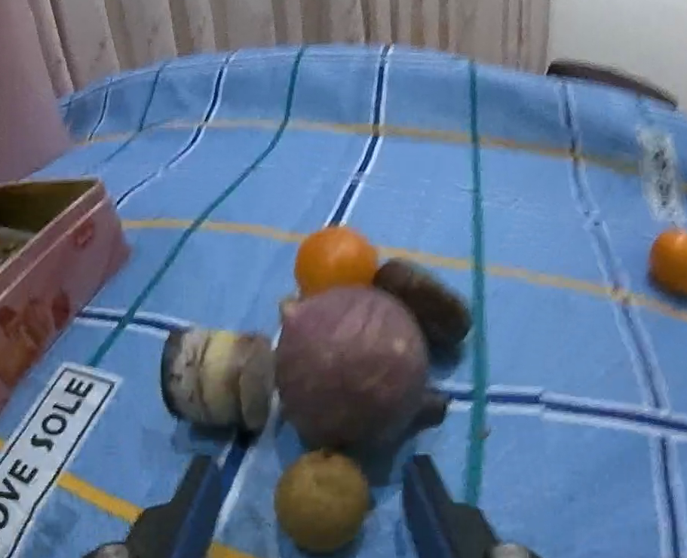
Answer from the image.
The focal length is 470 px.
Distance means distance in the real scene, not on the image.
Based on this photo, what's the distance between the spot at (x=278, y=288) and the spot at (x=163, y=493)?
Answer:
roughly 10.7 cm
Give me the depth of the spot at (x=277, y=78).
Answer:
39.0 cm.
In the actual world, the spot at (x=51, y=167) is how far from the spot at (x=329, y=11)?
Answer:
Best guess: 115.9 cm.
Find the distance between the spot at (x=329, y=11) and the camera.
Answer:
About 126.1 cm.
